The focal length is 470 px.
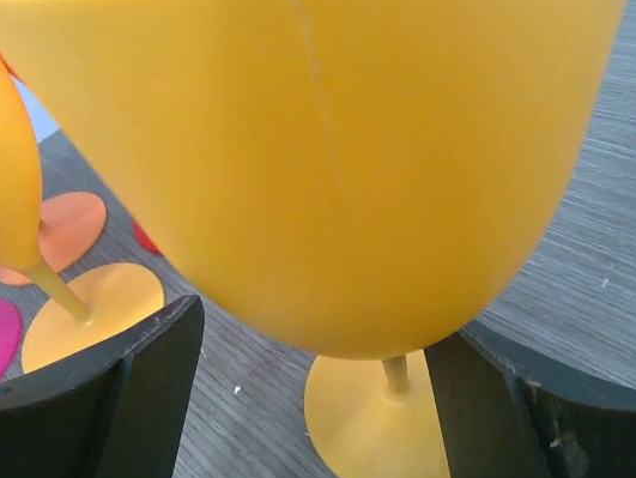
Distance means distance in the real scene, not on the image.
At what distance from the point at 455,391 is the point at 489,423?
0.022 m

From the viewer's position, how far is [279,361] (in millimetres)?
195

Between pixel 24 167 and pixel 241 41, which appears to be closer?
pixel 241 41

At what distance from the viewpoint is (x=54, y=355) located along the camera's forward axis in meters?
0.220

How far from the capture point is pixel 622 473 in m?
0.055

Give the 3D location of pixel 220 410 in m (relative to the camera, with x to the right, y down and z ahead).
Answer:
(-0.039, 0.069, 0.186)

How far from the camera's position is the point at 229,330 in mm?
211

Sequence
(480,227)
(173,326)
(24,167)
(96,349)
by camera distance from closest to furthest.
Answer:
1. (480,227)
2. (96,349)
3. (173,326)
4. (24,167)

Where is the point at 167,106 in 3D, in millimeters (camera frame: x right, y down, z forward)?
(-15, -13, 46)

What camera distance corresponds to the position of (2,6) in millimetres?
43

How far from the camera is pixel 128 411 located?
9.2 centimetres

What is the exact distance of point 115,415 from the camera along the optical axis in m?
0.086

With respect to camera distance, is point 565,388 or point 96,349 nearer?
point 565,388

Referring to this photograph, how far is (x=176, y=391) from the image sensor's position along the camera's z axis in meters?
0.122

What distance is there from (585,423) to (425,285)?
0.027 metres

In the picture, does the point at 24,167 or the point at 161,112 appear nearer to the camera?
the point at 161,112

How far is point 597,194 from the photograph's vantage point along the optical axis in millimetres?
217

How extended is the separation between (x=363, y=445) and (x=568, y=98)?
0.141 m

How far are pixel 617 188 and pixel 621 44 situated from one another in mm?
130

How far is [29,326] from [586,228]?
0.899 ft

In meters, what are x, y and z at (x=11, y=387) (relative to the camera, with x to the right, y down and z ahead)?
(-0.051, 0.025, 0.076)

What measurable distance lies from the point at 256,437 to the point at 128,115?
6.08 inches

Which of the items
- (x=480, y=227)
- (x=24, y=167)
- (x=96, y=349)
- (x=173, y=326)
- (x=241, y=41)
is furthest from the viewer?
(x=24, y=167)
